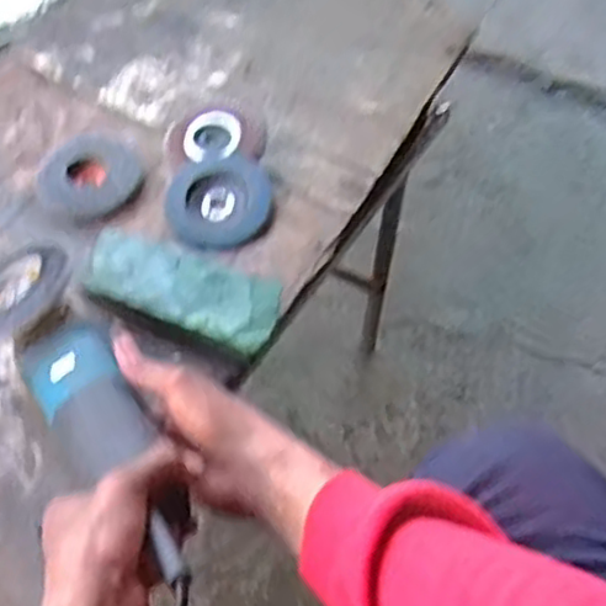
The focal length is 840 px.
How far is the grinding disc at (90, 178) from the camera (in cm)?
76.5
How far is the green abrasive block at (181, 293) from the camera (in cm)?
67.1
